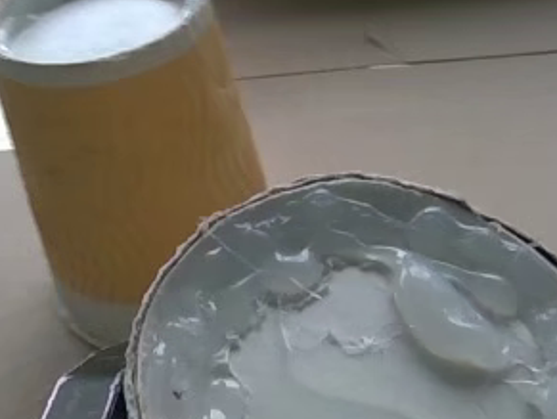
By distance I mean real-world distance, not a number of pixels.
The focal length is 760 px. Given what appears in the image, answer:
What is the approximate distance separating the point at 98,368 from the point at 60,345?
0.460 feet

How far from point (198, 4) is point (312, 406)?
0.416 ft

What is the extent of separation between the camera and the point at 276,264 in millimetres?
85

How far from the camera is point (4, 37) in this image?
18.1 centimetres

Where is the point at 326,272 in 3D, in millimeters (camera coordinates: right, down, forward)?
(6, 7, 86)

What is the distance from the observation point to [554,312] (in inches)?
3.17

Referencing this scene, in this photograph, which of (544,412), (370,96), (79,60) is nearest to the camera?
(544,412)

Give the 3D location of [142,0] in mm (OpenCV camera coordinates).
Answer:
(-33, -51, 190)

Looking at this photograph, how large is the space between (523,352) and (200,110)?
121 mm

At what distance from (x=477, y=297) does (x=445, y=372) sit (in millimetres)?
10

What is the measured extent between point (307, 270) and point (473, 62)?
22.8 cm

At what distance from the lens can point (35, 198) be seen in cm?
19.7

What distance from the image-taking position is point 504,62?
290 mm

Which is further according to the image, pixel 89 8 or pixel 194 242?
pixel 89 8

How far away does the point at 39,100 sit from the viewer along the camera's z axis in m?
0.17

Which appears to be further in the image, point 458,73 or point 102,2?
point 458,73

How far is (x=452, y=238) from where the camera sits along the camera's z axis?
8.8cm

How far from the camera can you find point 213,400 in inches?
2.92

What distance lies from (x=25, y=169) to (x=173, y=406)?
0.440ft

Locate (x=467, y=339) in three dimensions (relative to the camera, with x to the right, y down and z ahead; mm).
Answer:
(20, 14, 80)

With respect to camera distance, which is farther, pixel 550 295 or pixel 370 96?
pixel 370 96

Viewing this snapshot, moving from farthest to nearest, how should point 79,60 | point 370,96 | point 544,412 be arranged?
1. point 370,96
2. point 79,60
3. point 544,412

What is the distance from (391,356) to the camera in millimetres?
79
